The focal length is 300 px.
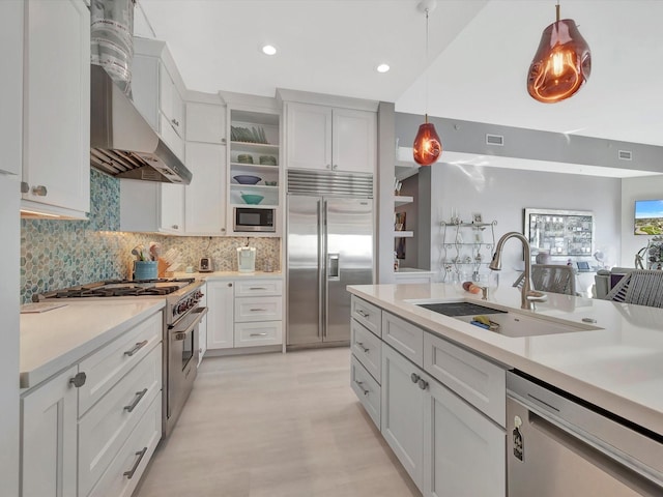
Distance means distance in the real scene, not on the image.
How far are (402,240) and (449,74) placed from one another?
10.5ft

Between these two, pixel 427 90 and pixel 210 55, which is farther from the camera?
pixel 427 90

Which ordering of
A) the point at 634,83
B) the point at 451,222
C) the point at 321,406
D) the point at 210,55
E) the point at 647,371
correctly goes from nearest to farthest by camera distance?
the point at 647,371 → the point at 321,406 → the point at 210,55 → the point at 634,83 → the point at 451,222

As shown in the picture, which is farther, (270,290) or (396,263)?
(396,263)

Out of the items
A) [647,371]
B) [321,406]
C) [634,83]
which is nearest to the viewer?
[647,371]

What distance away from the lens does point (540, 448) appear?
741 mm

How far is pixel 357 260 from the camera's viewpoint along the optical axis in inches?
139

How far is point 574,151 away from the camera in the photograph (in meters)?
5.20

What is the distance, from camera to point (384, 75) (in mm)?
3041

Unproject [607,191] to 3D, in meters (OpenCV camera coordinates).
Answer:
(5.97, -1.24, 6.39)

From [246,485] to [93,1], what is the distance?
2663mm

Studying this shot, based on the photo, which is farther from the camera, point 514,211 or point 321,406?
point 514,211

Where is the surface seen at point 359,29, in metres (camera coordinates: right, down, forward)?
(0.23, -1.78, 2.39)

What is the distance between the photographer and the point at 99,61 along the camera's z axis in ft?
5.15

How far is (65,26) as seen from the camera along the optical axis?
3.75 feet

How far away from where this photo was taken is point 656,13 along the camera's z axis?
7.71 feet

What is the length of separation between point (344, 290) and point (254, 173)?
1.91 meters

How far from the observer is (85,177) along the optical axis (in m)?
1.34

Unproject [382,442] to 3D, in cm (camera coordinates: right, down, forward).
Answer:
(32, 120, 182)

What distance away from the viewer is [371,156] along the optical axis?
3.61 m

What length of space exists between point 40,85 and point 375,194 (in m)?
3.06

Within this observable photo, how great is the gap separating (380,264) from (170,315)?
242 centimetres

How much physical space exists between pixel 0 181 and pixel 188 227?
111 inches
